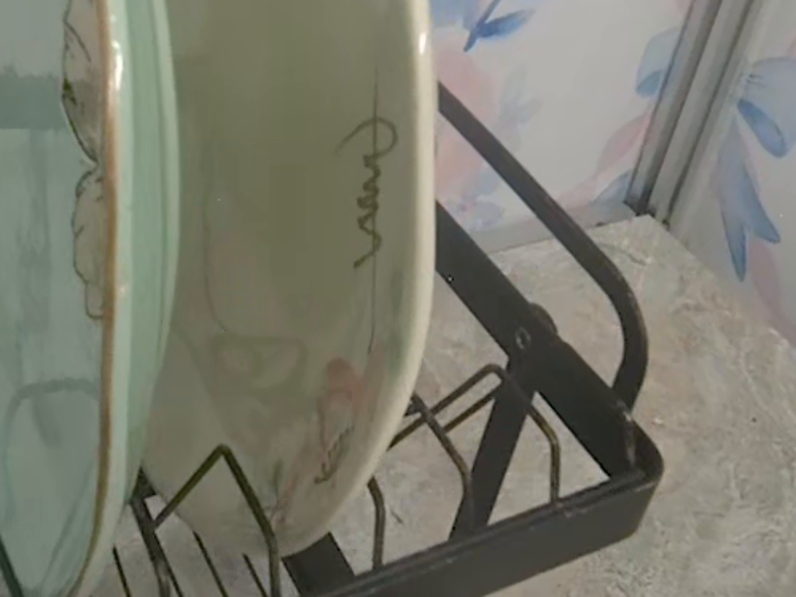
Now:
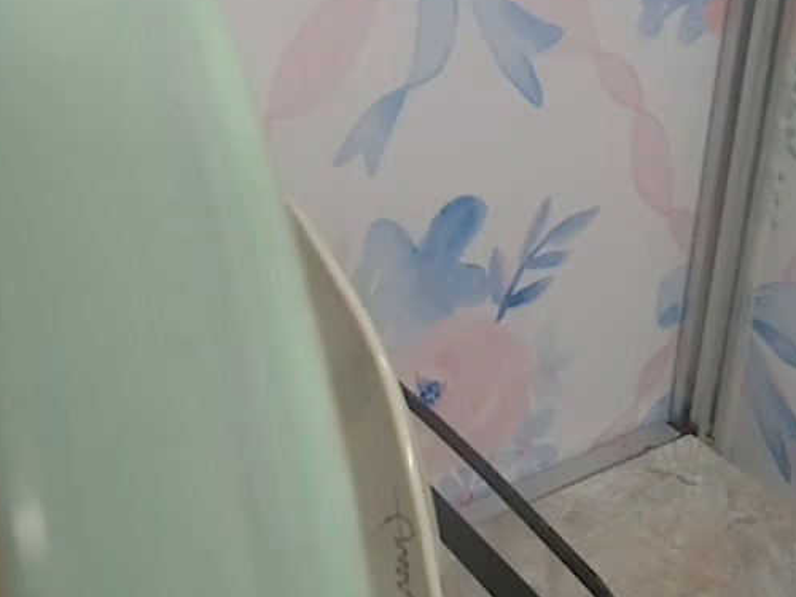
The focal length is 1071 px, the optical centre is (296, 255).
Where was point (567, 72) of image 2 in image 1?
out of view
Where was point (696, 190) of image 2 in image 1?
out of view
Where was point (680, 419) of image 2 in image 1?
[639, 199]
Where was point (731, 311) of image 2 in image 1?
[718, 86]
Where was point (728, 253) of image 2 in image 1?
[728, 19]
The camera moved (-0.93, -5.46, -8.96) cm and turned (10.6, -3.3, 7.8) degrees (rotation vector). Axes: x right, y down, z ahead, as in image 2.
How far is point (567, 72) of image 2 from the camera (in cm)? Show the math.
In image 1: out of view, so can't triangulate
Depth ~ 70.5 cm
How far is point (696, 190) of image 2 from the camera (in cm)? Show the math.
In image 1: out of view, so can't triangulate
Depth ~ 80.5 cm
